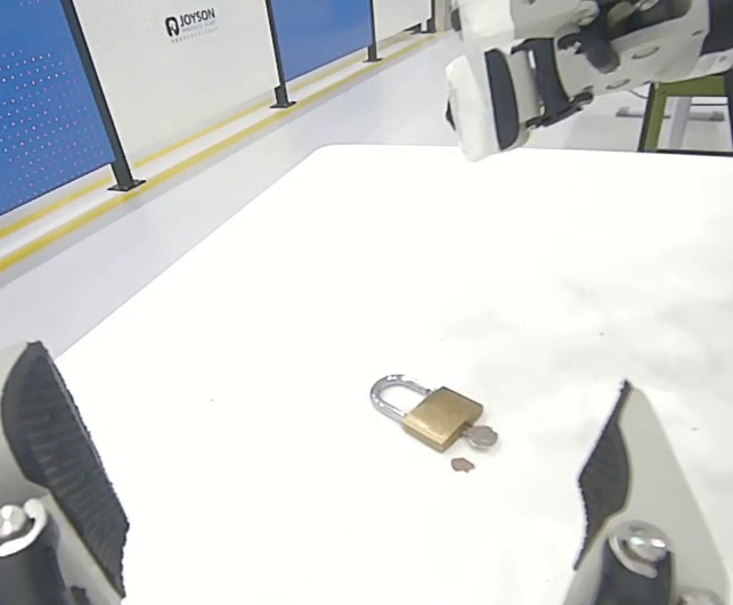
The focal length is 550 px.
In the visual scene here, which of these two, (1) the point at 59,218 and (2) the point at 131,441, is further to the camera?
(1) the point at 59,218

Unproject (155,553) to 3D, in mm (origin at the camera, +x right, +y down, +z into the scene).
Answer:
(-115, 136, 280)

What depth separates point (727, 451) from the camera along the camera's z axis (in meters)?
0.312

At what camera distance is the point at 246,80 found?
345.5 cm

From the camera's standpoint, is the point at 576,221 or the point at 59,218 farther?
the point at 59,218

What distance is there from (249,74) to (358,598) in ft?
11.904

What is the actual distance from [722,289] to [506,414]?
0.239 metres

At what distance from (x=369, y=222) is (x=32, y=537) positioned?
56.8 cm

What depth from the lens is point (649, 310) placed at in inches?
17.19

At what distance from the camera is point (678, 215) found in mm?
569

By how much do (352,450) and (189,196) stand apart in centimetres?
243.8

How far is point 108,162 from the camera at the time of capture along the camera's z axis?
264.6 cm

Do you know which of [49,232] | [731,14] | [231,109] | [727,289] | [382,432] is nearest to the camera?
[731,14]

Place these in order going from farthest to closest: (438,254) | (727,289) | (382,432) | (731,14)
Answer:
(438,254)
(727,289)
(382,432)
(731,14)

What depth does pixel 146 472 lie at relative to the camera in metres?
0.334

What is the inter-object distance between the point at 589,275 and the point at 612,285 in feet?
0.075

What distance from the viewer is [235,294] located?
518 millimetres

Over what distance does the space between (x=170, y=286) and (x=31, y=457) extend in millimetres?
483

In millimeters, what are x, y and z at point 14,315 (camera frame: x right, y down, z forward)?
(-1178, 37, 1771)

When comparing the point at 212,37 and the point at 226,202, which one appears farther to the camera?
the point at 212,37

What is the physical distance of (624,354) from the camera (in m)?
0.395

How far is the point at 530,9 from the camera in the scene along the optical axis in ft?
0.821

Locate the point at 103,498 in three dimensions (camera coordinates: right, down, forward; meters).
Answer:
(-0.050, 0.037, 0.098)
